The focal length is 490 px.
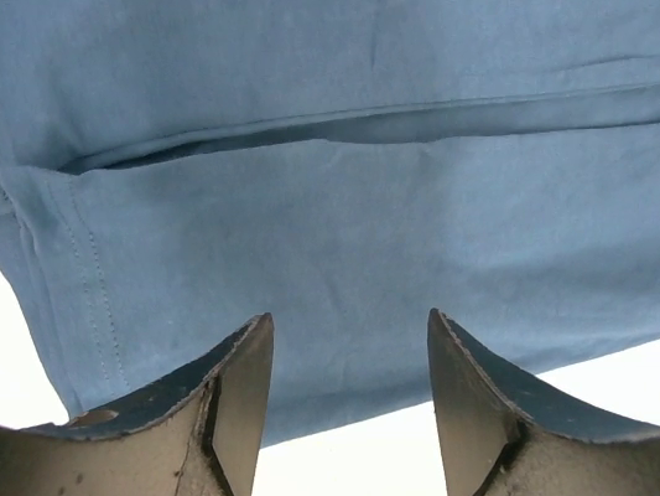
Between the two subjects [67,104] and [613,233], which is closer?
[67,104]

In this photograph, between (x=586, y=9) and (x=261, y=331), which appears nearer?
(x=261, y=331)

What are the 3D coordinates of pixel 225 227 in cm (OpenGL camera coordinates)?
(-3.9, 0.8, -18.5)

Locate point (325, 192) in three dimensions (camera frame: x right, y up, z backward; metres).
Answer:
(-0.002, 0.021, -0.188)

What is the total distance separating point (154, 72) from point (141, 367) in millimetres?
111

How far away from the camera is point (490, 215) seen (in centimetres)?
20.1

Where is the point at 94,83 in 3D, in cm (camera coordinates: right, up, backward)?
(-7.8, 5.4, -16.6)

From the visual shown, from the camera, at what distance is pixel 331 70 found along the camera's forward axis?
177 millimetres

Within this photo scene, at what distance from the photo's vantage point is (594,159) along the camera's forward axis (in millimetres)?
202

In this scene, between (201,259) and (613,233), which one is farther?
(613,233)

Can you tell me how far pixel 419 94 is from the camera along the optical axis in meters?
0.184

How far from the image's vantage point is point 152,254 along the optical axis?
0.602 feet

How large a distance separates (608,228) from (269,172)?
0.152 meters

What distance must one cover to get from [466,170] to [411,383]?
9.7 cm

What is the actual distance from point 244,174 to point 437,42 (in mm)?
87

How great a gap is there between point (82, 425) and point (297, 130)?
0.132 meters

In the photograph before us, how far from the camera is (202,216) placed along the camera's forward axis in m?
0.183

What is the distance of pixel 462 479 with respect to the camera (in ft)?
0.319

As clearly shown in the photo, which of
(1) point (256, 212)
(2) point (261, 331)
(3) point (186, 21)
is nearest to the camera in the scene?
(2) point (261, 331)

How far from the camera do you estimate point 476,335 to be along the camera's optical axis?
0.216 metres

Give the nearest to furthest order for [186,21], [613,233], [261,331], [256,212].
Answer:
[261,331], [186,21], [256,212], [613,233]

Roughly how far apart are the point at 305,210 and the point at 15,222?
0.101 metres

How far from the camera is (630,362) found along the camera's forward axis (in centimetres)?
23.6
